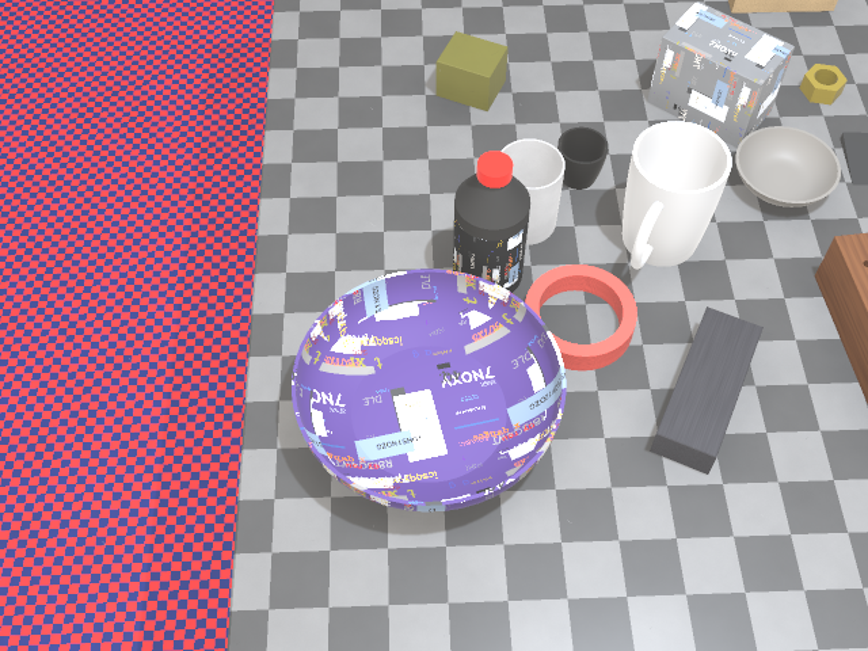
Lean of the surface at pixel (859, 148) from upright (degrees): 81
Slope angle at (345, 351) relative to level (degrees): 40
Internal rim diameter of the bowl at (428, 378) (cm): 22.0
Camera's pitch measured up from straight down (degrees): 34
